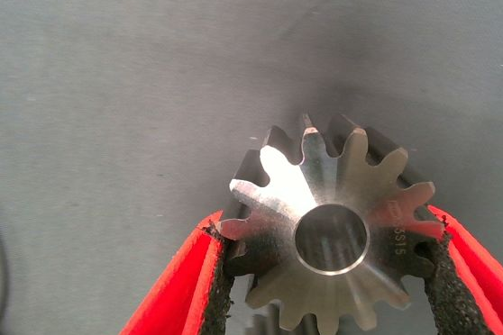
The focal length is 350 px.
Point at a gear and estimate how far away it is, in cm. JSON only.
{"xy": [323, 262], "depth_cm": 7.6}
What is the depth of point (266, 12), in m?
0.123
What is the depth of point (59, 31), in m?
0.115
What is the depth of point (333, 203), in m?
0.074
